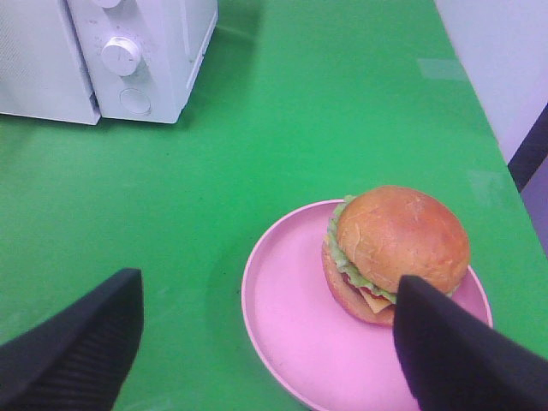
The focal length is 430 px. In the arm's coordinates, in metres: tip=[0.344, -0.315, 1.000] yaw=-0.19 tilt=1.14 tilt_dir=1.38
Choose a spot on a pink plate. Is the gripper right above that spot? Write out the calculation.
Pink plate: pixel (282, 334)
Spot straight below the gripper: below the image
Error right in the image ~ 0.013 m
Error up in the image ~ 0.103 m
Image right, in the arm's axes = (cos(yaw), sin(yaw)) = (cos(-0.19), sin(-0.19)) = (0.982, -0.189)
Image up, in the arm's axes = (-sin(yaw), cos(yaw)) = (0.189, 0.982)
Move = error right * image right + error up * image up = 0.013 * (0.982, -0.189) + 0.103 * (0.189, 0.982) = (0.032, 0.099) m
Target = tip + move = (0.344, -0.315) + (0.032, 0.099) = (0.376, -0.216) m
Distance to move = sqrt(0.032**2 + 0.099**2) = 0.104 m
Lined up (within 0.02 m)? 0.104 >= 0.02, so no
